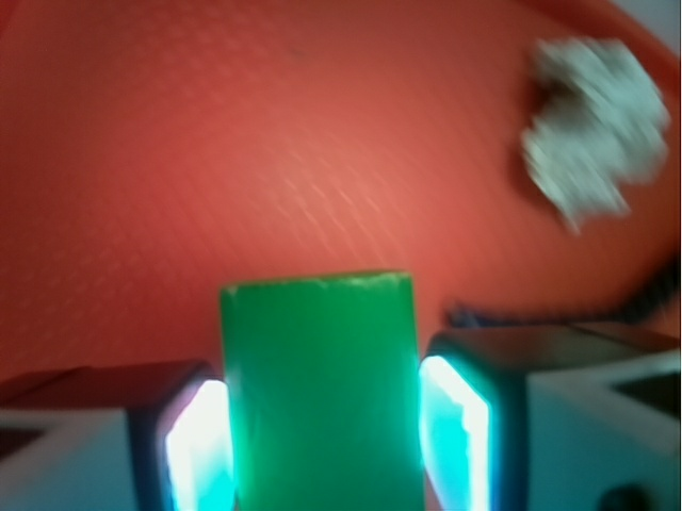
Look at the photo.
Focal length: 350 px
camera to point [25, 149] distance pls About 12.0 centimeters.
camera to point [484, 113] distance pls About 14.0 centimeters.
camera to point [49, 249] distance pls About 12.4 centimeters.
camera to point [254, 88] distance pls About 12.9 centimeters.
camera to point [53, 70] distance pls About 11.9 centimeters.
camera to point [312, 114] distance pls About 13.2 centimeters.
